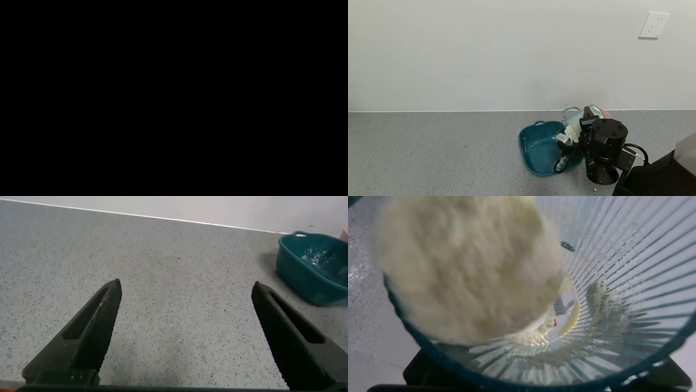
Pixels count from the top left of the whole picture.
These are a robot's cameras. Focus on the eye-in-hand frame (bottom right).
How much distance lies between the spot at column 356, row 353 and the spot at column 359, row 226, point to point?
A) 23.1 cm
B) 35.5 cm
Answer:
A
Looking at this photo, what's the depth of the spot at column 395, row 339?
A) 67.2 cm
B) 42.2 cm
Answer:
B
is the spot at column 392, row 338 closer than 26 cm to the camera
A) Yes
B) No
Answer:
B
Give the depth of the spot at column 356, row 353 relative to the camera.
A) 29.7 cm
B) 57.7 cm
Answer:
A
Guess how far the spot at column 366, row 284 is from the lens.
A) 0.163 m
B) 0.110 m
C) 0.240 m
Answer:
C
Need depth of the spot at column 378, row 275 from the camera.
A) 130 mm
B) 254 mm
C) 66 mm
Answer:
B
